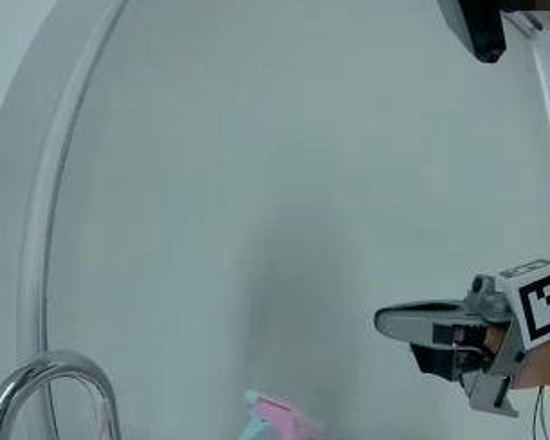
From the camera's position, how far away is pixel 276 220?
0.544 metres

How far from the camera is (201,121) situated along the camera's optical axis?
0.561 m

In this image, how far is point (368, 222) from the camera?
581 millimetres

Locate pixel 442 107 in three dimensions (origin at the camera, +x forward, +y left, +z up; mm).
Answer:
(708, -452, 347)

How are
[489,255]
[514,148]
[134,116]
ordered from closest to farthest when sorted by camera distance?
[134,116] → [489,255] → [514,148]

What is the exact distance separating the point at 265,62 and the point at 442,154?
0.487 m

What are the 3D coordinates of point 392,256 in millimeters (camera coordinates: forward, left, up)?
(576, -262, -73)

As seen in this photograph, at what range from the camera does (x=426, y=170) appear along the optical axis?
64.6 cm

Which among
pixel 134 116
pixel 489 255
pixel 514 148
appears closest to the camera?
pixel 134 116

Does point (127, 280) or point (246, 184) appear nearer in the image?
point (127, 280)

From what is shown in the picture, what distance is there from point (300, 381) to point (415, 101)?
0.754 metres

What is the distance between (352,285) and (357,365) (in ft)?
0.583

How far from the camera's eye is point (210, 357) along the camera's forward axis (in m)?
0.463

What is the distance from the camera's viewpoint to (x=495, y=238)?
0.660m

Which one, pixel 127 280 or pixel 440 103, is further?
pixel 440 103

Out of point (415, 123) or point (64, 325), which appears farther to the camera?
point (415, 123)

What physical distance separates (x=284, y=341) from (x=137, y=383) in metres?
0.298

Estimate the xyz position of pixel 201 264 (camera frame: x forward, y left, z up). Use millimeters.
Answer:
(500, 138, -77)

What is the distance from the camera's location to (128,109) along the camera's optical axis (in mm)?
541

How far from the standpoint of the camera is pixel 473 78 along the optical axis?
30.60 inches

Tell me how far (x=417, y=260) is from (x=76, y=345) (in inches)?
29.35

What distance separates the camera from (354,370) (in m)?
0.502

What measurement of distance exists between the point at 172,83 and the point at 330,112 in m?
0.337
